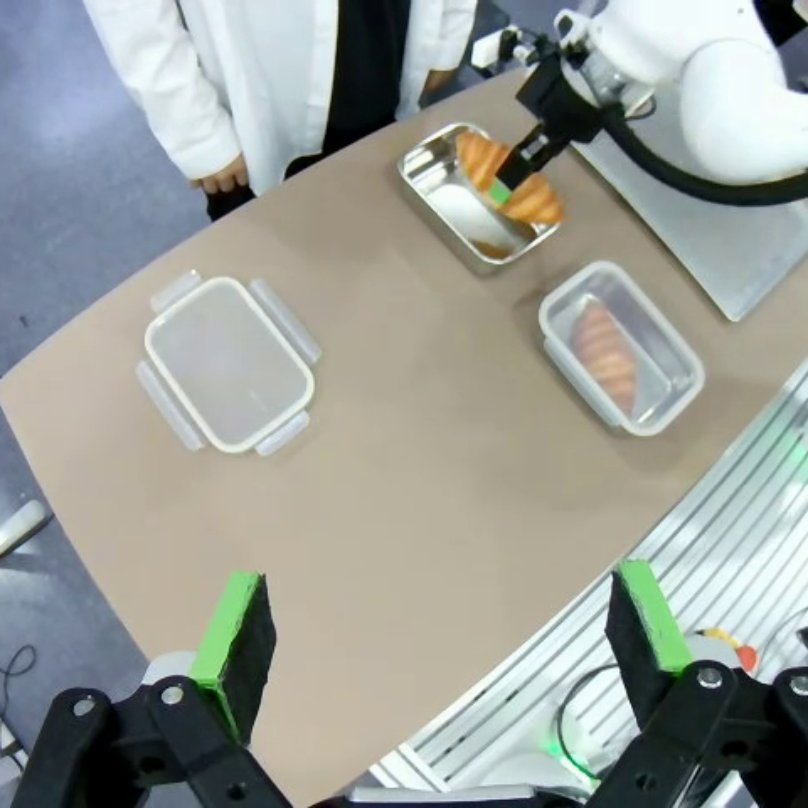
If a hand at the photo's centre retreats from the container located at [611, 340], does it go right or left?
Answer:
left
Which side, right or left, should the arm veer to deliberately nudge the container located at [611, 340]?
Answer:
right
